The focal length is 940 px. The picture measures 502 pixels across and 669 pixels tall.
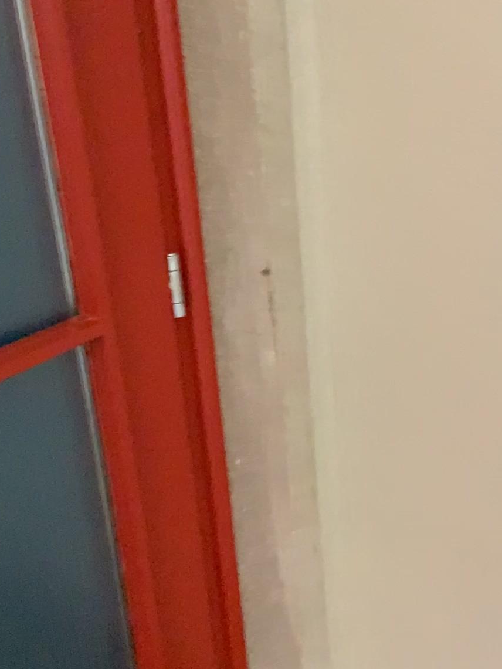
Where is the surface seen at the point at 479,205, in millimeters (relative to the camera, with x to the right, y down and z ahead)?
(280, -158, 1151)

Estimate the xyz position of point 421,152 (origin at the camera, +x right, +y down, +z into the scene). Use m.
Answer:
(0.22, -0.23, 1.18)

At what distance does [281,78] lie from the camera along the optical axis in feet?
3.81

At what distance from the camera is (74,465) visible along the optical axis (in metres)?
1.24

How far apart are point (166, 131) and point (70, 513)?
1.69ft

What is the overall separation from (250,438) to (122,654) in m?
0.35

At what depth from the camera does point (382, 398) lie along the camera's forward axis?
4.50 ft

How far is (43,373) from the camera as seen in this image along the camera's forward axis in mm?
1177

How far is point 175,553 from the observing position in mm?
1383

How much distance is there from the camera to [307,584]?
1.56 m

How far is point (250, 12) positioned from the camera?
1.11m

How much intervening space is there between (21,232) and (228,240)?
0.27 m

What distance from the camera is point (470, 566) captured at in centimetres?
137

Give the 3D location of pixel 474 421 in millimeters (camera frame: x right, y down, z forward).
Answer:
(302, 117, 1269)

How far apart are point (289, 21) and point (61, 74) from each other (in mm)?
339

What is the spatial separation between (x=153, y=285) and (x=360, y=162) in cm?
32

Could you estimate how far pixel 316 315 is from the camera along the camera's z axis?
4.58 feet
